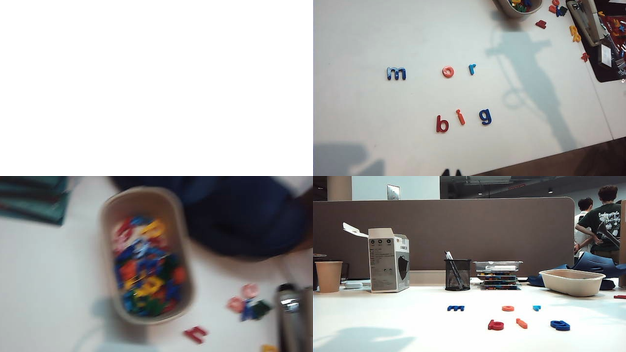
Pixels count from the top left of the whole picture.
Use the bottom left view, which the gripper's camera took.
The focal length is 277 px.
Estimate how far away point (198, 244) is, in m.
0.464
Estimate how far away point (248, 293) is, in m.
0.454
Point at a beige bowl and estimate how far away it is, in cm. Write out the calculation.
Pixel: (186, 282)
Edge pixels: (134, 187), (156, 323)
Size in pixels = √((156 − 134)² + (323 − 187)²) = 138 px
True size ≈ 19.5 cm
Depth = focal length × true size ÷ size in pixels = 277 × 19.5 ÷ 138 = 39.1 cm
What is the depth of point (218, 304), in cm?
44.2
